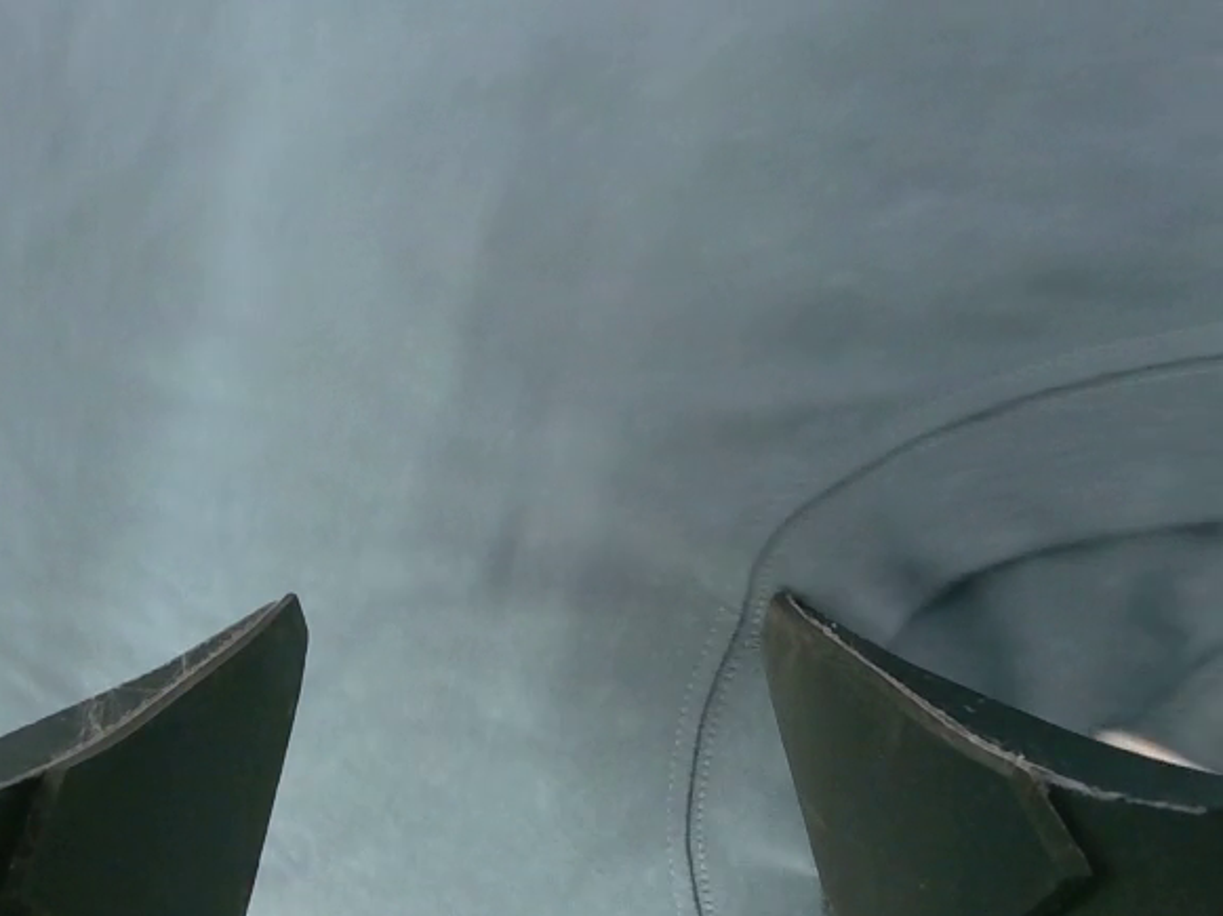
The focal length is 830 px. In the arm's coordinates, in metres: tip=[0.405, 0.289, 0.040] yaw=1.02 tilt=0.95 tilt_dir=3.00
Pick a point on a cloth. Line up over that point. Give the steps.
Cloth: pixel (462, 321)
Spot straight below the gripper: (592, 605)
Gap right in the image ≈ -0.031 m
Gap up in the image ≈ 0.062 m
Image right, in the arm's axes = (cos(yaw), sin(yaw)) = (cos(1.02), sin(1.02)) = (0.523, 0.852)
Image up, in the arm's axes = (-sin(yaw), cos(yaw)) = (-0.852, 0.523)
Move = gap right × image right + gap up × image up = -0.031 × (0.523, 0.852) + 0.062 × (-0.852, 0.523) = (-0.069, 0.006) m
New position = tip + move = (0.405, 0.289) + (-0.069, 0.006) = (0.336, 0.295) m
Distance to move = √((-0.069)² + 0.006²) = 0.069 m
Lined up already (within 0.02 m)? 0.069 ≥ 0.02, so no
